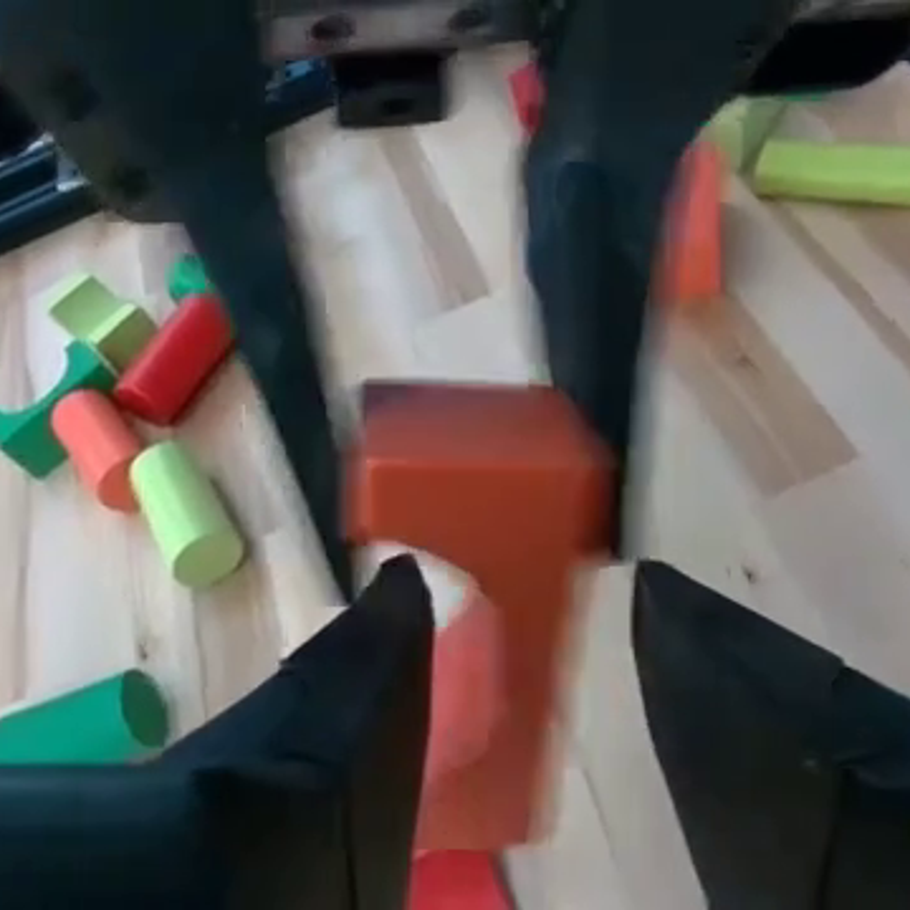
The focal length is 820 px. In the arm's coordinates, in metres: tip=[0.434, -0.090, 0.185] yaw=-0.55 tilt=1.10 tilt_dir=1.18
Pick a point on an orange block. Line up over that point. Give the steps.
Orange block: pixel (479, 481)
Spot straight below the gripper: (531, 605)
Gap right in the picture ≈ -0.001 m
Gap up in the picture ≈ 0.005 m
Picture right, in the arm's axes = (cos(yaw), sin(yaw)) = (cos(-0.55), sin(-0.55)) = (0.853, -0.523)
Picture up, in the arm's axes = (-sin(yaw), cos(yaw)) = (0.523, 0.853)
Move = gap right × picture right + gap up × picture up = -0.001 × (0.853, -0.523) + 0.005 × (0.523, 0.853) = (0.002, 0.005) m
Target = tip + move = (0.434, -0.090) + (0.002, 0.005) = (0.436, -0.085) m
Length of the move = √(0.002² + 0.005²) = 0.005 m
Lined up already (within 0.02 m)? 0.005 < 0.02, so yes
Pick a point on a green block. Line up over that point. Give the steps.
Green block: pixel (883, 175)
Spot straight below the gripper: (531, 605)
Gap right in the picture ≈ 0.137 m
Gap up in the picture ≈ 0.257 m
Picture right, in the arm's axes = (cos(yaw), sin(yaw)) = (cos(-0.55), sin(-0.55)) = (0.853, -0.523)
Picture up, in the arm's axes = (-sin(yaw), cos(yaw)) = (0.523, 0.853)
Move = gap right × picture right + gap up × picture up = 0.137 × (0.853, -0.523) + 0.257 × (0.523, 0.853) = (0.251, 0.148) m
Target = tip + move = (0.434, -0.090) + (0.251, 0.148) = (0.685, 0.058) m
Length of the move = √(0.251² + 0.148²) = 0.291 m
Lined up already (within 0.02 m)? 0.291 ≥ 0.02, so no
